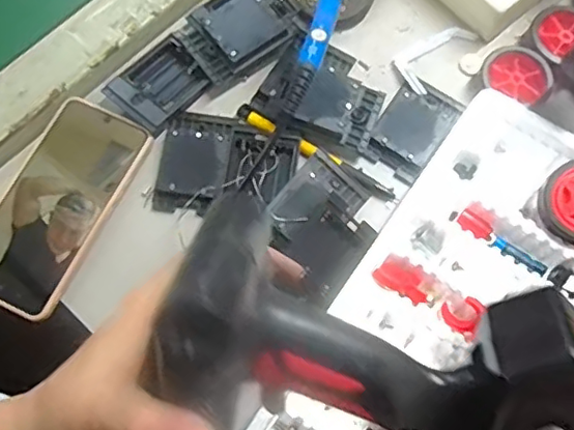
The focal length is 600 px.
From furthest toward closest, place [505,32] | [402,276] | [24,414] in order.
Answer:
[505,32] > [402,276] > [24,414]

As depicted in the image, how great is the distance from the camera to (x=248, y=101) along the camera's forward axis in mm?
489

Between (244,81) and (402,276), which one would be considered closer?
(402,276)

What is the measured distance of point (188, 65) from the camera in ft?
1.617

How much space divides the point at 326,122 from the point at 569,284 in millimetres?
209

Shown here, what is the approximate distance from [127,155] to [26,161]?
8.2 cm

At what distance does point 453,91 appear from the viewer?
49.7cm

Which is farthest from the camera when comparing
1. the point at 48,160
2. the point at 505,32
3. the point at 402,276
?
the point at 505,32

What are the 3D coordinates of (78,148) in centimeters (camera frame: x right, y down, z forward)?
(-15.9, -5.0, 46.6)

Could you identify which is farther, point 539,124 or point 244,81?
point 244,81

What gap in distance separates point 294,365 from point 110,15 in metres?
0.370

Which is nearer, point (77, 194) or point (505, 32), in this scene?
point (77, 194)

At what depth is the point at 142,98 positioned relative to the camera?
0.478 m

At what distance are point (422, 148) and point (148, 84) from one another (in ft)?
0.726

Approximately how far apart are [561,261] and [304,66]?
228 mm

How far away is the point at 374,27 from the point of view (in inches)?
20.39

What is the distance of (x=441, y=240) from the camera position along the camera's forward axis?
430 millimetres

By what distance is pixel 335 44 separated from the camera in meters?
0.505

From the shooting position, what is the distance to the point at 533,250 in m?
0.425

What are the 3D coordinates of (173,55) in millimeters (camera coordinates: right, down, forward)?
(-91, -129, 496)

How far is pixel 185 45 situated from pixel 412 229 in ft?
0.776

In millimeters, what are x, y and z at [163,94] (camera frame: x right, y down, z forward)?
(-97, -95, 484)

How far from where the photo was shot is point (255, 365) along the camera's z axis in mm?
237
